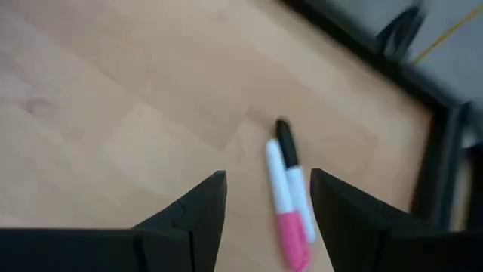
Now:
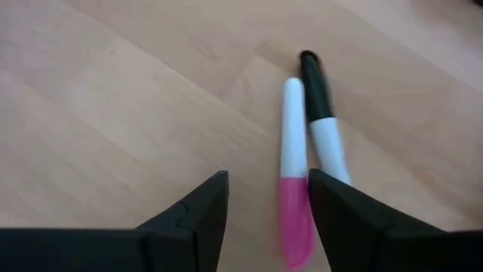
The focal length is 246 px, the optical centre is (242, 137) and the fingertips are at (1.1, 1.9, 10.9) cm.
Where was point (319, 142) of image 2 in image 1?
[292, 186]
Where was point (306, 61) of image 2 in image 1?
[281, 125]
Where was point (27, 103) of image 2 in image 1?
[71, 152]
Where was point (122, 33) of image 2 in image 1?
[146, 101]
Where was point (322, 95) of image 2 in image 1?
[293, 151]
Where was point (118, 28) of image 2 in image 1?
[143, 96]
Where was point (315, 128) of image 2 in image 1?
[289, 175]
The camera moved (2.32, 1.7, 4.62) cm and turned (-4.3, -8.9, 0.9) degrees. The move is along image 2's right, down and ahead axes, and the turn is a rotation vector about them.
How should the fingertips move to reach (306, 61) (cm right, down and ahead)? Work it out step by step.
Same point in image 1: (281, 125)
Lens distortion: small
Corrected for the turn = (281, 125) rotated by (4.3, 8.9, -0.9) degrees = (322, 105)
Disparity in y = 105 - 61 = 44 px
Pixels from centre = 105 - 137 = -32 px
Depth = (focal length × move down - pixels from centre × move ahead) / disparity = (246 × 1.7 - (-32) × 4.62) / 44 = (418.2 - (-147.84)) / 44 = 566.04 / 44 = 12.9 cm
Right of the camera = (x - centre x) × depth / focal length = (306 - 242) × 12.9 / 246 = 3.4 cm
Down from the camera = (y - centre y) × depth / focal length = (61 - 137) × 12.9 / 246 = -4.0 cm
From the fingertips = (right, down, depth) - fingertips = (3.4, -4.0, 12.9) - (1.1, 1.9, 10.9) = (2.3, -5.9, 2.0) cm
Would the fingertips close on that exact spot? no
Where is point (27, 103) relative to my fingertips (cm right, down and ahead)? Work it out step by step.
Same point in image 1: (71, 152)
Lens distortion: small
Corrected for the turn = (71, 152) rotated by (4.3, 8.9, -0.9) degrees = (123, 135)
Disparity in x = 123 - 27 = 96 px
Pixels from centre = 123 - 242 = -119 px
Depth = (focal length × move right - pixels from centre × move ahead) / disparity = (246 × 2.32 - (-119) × 4.62) / 96 = (570.72 - (-549.78)) / 96 = 1120.5 / 96 = 11.7 cm
Right of the camera ≈ -10.4 cm
Down from the camera ≈ -1.6 cm
From the fingertips = (right, down, depth) - fingertips = (-10.4, -1.6, 11.7) - (1.1, 1.9, 10.9) = (-11.5, -3.5, 0.8) cm
Would the fingertips close on that exact spot? no
